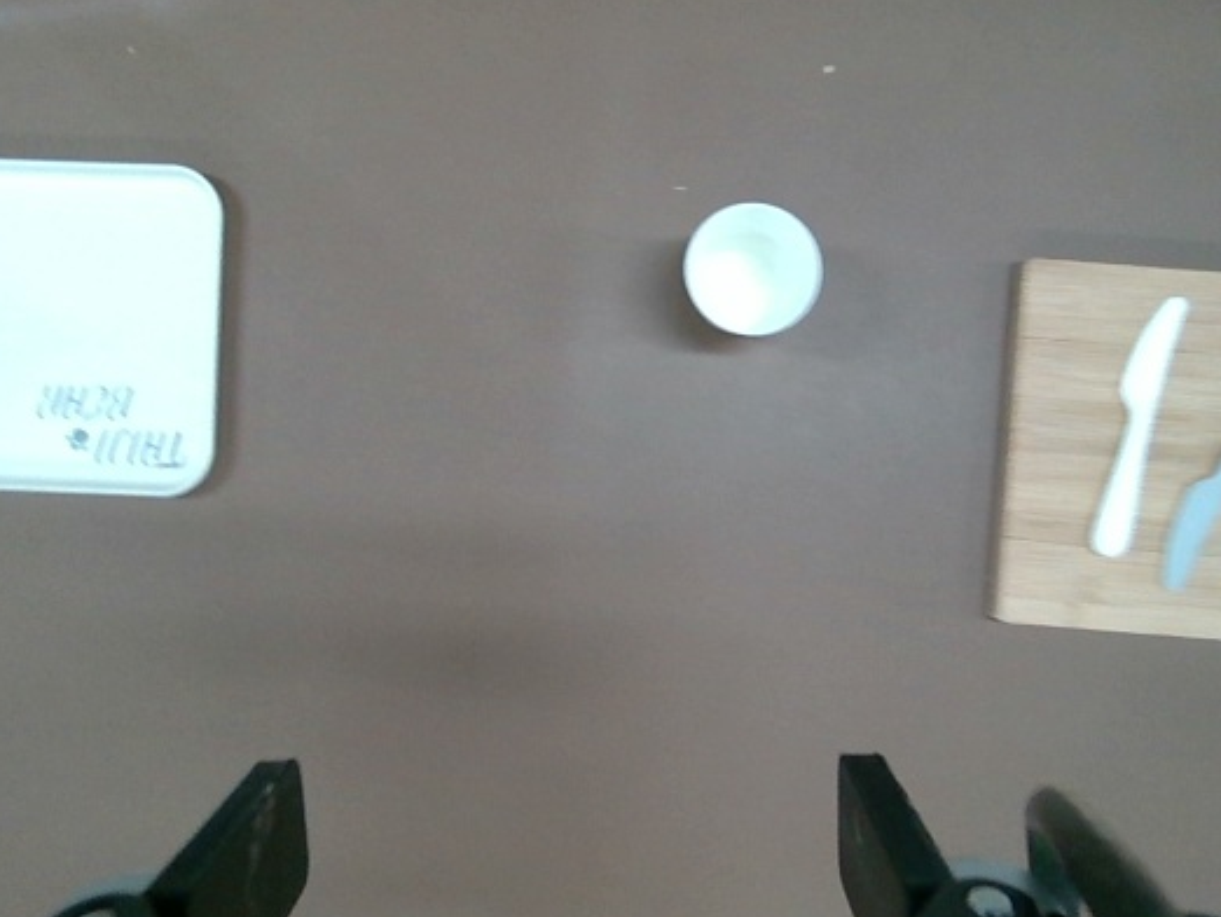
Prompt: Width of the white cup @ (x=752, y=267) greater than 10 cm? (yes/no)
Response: No

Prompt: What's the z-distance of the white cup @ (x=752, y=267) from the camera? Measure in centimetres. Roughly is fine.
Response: That's 54 cm.

